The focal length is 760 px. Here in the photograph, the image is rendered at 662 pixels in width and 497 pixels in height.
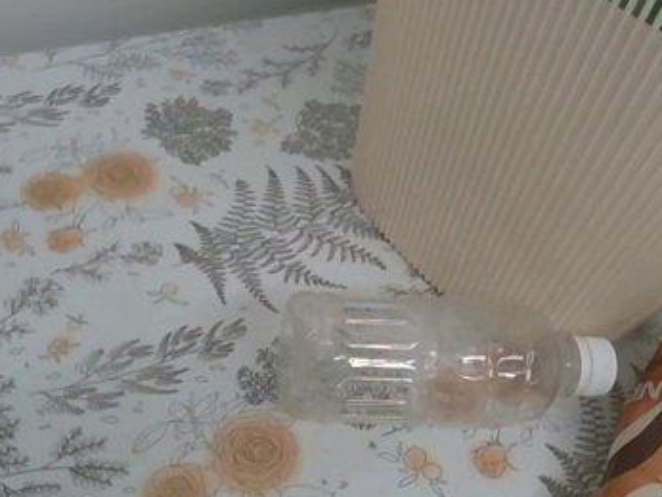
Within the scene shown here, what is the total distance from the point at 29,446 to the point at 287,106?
0.284m

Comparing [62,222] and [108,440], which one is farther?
[62,222]

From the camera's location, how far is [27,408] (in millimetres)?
345

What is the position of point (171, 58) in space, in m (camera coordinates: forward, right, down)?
(0.531, -0.110, -0.130)

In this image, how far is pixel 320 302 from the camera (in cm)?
35.1

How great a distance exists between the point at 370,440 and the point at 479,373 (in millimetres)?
66

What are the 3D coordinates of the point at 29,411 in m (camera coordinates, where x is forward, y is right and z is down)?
(0.344, -0.141, 0.076)

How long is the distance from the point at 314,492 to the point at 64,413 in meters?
0.123

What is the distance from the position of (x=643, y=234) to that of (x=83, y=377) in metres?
0.268

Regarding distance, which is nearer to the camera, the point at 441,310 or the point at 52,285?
the point at 441,310

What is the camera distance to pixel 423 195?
0.404 m

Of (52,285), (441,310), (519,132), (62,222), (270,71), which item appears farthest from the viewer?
(270,71)

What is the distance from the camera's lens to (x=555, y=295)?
373 mm

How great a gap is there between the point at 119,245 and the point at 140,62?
0.539 feet

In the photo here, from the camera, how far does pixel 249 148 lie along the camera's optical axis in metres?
0.485

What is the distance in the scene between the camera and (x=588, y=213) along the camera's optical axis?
33.1 centimetres

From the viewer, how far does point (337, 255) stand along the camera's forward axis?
43.9 centimetres

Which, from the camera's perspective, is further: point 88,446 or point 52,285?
point 52,285

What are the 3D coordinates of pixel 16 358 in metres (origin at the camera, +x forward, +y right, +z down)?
(0.361, -0.153, 0.054)

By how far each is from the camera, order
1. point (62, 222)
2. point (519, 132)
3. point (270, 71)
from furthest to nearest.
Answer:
1. point (270, 71)
2. point (62, 222)
3. point (519, 132)

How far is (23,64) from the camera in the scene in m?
0.502

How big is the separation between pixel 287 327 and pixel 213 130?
0.183m

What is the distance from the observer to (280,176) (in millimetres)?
473
